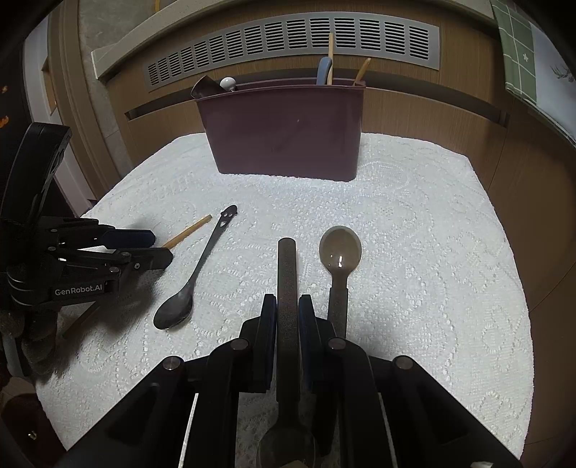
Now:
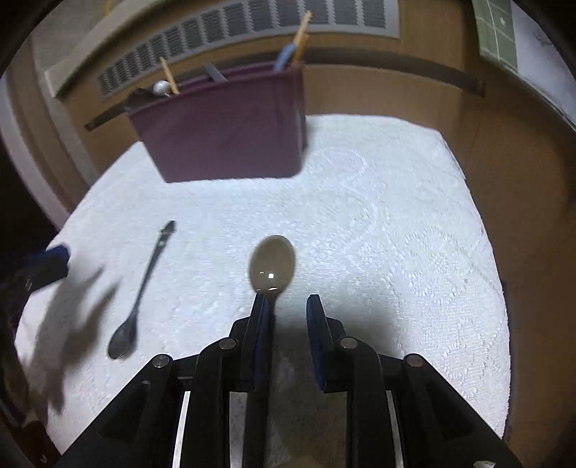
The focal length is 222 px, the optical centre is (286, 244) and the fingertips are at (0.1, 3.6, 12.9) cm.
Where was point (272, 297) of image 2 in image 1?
[344, 275]
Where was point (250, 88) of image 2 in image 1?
[322, 97]
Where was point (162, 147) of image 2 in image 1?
[223, 138]
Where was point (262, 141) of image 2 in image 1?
[327, 146]
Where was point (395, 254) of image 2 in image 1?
[439, 250]
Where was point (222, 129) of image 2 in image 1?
[290, 130]
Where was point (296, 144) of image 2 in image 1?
[356, 154]
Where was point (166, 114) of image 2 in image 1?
[233, 106]
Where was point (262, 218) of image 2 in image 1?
[326, 211]
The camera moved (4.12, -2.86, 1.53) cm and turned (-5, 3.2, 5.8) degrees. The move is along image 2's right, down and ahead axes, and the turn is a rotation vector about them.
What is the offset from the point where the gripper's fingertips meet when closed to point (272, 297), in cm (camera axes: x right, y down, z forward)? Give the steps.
Same point in image 1: (344, 275)
Lens distortion: small
Corrected for the turn = (344, 275) rotated by (5, -3.2, -5.8) degrees = (332, 250)
Shift in x = 332 − 272 = 60 px
Pixels from centre = 332 − 286 = 46 px
Depth = (focal length × move right − pixels from centre × move ahead) / shift = (222 × 4.12 − 46 × 1.53) / 60 = (914.64 − 70.38) / 60 = 844.26 / 60 = 14.1 cm
Right of the camera = (x − centre x) × depth / focal length = (272 − 286) × 14.1 / 222 = -0.9 cm
Down from the camera = (y − centre y) × depth / focal length = (297 − 244) × 14.1 / 222 = 3.4 cm
Offset = (right, down, depth) − fingertips = (-0.9, 3.4, 14.1) − (0.1, 3.6, 12.9) = (-1.0, -0.2, 1.2) cm
Is that point where the fingertips would close? maybe
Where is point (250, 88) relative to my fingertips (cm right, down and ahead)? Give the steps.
Same point in image 1: (322, 97)
Lens distortion: too large to triangulate
Depth by eye ≈ 14.0 cm
Right of the camera ≈ -2.8 cm
Down from the camera ≈ -12.1 cm
Offset = (right, down, depth) − fingertips = (-2.8, -12.1, 14.0) − (0.1, 3.6, 12.9) = (-2.9, -15.7, 1.1) cm
Is that point where the fingertips would close? no
